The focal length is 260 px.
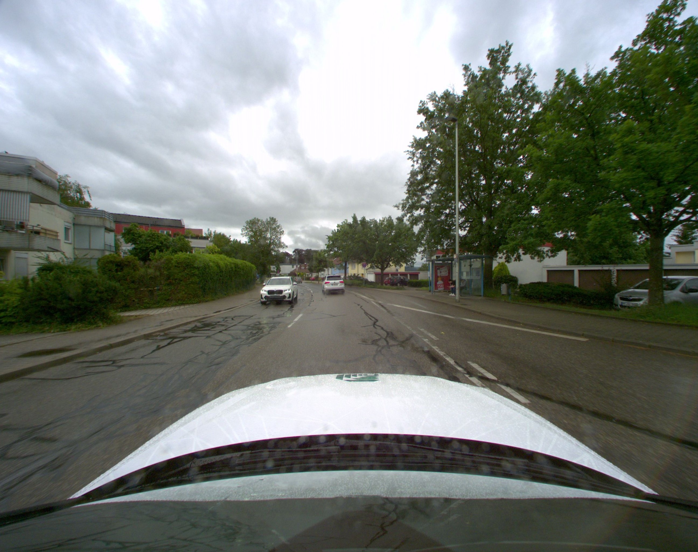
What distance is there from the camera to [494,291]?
15654mm

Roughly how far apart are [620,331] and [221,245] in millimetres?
58650

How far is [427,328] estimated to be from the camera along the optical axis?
7.22 meters

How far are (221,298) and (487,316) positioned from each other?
16.7m

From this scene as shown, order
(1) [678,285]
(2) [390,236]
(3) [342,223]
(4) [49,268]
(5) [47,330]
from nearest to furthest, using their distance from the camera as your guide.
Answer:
(5) [47,330] → (1) [678,285] → (4) [49,268] → (2) [390,236] → (3) [342,223]

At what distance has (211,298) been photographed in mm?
16605

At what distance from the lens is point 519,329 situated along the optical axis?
22.2ft

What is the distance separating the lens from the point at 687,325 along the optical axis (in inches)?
253

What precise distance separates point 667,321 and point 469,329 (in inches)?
203

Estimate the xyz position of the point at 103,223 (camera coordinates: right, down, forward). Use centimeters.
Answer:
(-2158, -428, 2247)

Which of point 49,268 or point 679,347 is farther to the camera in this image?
point 49,268

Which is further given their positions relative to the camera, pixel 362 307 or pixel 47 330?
pixel 362 307

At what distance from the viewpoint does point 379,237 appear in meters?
32.0

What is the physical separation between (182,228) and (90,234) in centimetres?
2101

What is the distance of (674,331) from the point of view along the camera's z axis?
594 cm

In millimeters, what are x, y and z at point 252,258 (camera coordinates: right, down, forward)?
(-17905, -2728, 46082)

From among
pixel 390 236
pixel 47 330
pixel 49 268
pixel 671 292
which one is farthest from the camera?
pixel 390 236

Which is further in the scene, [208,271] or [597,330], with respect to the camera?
[208,271]

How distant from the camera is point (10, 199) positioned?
12850 mm

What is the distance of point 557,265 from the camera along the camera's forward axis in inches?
1077

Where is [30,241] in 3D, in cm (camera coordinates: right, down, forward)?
(-1626, -165, 1314)

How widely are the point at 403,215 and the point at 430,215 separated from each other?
1.68 meters

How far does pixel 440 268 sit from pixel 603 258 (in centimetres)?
2507
